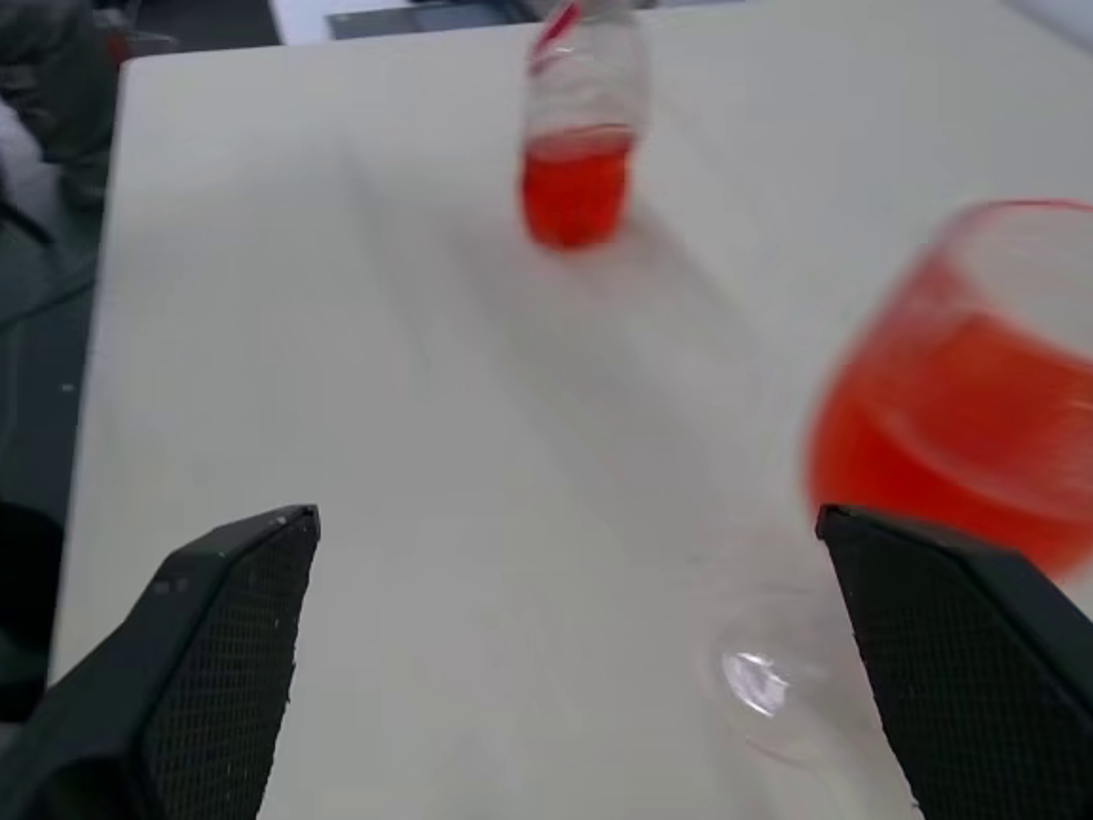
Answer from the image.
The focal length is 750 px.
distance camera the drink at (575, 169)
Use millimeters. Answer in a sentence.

The camera depth at the drink at (575, 169) is 371 millimeters.

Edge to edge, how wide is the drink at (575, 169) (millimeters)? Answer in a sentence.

In reality, the drink at (575, 169) is 53 millimeters wide.

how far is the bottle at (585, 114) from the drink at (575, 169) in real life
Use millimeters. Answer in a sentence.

A string stretched from the drink at (575, 169) to the bottle at (585, 114) would measure 26 millimeters.

